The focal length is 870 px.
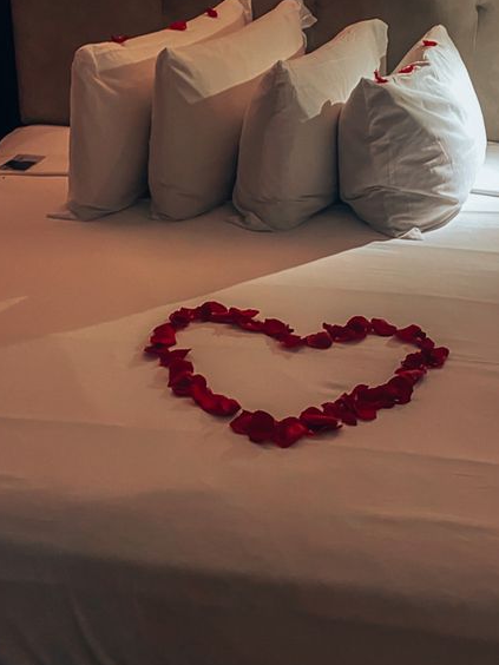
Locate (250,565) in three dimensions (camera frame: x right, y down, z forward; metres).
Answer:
(0.00, 0.27, 1.01)

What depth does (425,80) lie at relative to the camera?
1.87 m

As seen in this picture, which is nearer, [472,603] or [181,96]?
[472,603]

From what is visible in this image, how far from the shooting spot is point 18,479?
109 cm

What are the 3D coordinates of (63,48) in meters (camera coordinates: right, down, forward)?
(-0.55, -0.84, 2.51)

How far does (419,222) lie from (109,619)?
113cm

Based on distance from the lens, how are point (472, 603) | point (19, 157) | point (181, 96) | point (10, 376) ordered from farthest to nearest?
point (19, 157) > point (181, 96) > point (10, 376) > point (472, 603)

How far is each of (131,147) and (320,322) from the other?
27.0 inches

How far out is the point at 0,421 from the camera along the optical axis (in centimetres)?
119

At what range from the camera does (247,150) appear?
6.07 feet

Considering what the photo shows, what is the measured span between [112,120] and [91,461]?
3.22 ft

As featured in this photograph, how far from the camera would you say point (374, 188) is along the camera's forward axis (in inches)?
72.1

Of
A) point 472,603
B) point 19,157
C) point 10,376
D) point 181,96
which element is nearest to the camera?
point 472,603

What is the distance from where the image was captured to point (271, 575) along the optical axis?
1.00 meters

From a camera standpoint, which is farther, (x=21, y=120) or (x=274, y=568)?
(x=21, y=120)

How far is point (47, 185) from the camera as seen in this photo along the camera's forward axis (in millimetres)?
2085

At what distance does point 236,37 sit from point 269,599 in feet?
4.52

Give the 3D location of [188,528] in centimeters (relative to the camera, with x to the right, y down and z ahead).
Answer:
(-7, 23, 103)

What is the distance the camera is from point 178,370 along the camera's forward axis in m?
1.30

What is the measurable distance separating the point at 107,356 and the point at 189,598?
46 centimetres

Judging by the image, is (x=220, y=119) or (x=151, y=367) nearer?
(x=151, y=367)

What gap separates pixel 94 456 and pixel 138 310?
434 millimetres

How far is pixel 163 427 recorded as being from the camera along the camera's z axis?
1185 mm
